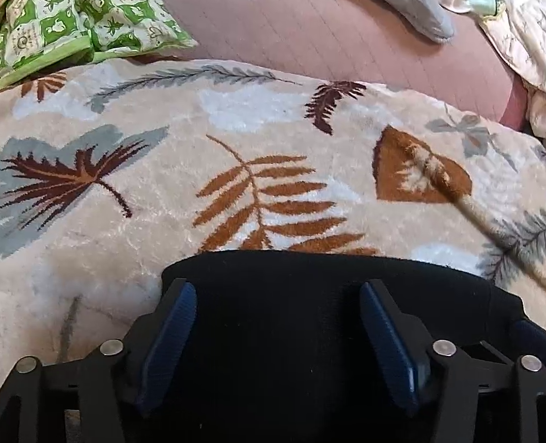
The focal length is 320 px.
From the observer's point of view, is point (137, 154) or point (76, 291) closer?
point (76, 291)

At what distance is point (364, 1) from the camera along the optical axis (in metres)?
0.38

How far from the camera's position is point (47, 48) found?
0.840ft

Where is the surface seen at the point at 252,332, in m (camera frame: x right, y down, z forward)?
(-0.007, 0.041, 0.112)

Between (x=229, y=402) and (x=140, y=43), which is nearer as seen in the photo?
(x=229, y=402)

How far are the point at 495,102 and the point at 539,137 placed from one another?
0.13m

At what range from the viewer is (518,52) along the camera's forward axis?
39.1cm

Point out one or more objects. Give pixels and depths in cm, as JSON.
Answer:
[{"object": "black pants", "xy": [324, 295], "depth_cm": 12.1}, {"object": "pink mattress", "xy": [313, 21], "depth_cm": 39.5}, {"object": "leaf-print blanket", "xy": [66, 181], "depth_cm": 18.4}]

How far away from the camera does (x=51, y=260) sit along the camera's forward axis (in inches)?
5.16

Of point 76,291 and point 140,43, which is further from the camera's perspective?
point 140,43

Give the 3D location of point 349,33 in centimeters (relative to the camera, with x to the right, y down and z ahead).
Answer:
(11.4, -27.7, 40.3)

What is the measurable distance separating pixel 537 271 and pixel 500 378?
216 millimetres

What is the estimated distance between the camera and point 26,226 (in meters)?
0.15

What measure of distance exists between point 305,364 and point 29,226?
0.17 metres

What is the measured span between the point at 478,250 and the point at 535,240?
9.9 cm

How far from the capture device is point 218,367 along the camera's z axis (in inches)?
4.07

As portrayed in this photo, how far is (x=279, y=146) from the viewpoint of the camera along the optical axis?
260 mm

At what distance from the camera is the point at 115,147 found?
216mm
